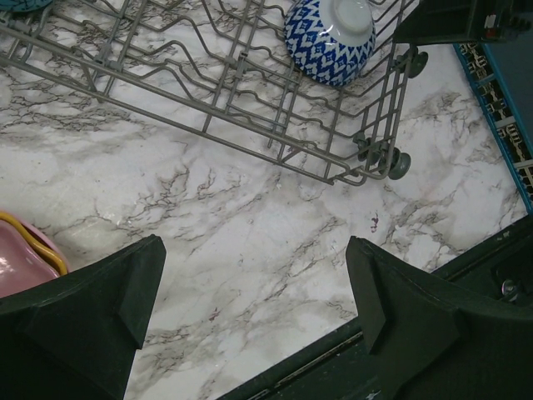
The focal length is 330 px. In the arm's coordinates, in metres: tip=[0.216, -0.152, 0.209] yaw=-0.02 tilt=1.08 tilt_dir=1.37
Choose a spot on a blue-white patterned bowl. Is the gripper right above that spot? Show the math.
Blue-white patterned bowl: pixel (330, 33)
Spot straight below the gripper: (200, 254)
Offset right in the image ≈ 0.119 m
Offset up in the image ≈ 0.230 m
Image right, in the arm's axes = (cos(yaw), sin(yaw)) = (cos(-0.02), sin(-0.02)) = (1.000, -0.020)
Image up, in the arm's axes = (-sin(yaw), cos(yaw)) = (0.020, 1.000)
Move = offset right * image right + offset up * image up = 0.119 * (1.000, -0.020) + 0.230 * (0.020, 1.000) = (0.124, 0.228) m
New position = tip + move = (0.216, -0.152) + (0.124, 0.228) = (0.340, 0.076) m
Length of the move = sqrt(0.124^2 + 0.228^2) = 0.260 m
Lined up (within 0.02 m)? 0.260 >= 0.02, so no
